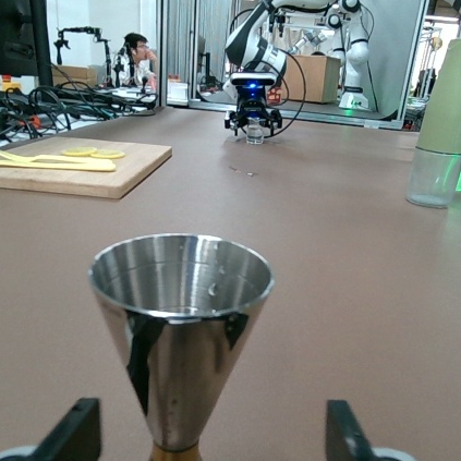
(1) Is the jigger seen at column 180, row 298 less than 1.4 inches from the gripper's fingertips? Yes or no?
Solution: no
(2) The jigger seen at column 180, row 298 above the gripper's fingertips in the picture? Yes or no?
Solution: yes
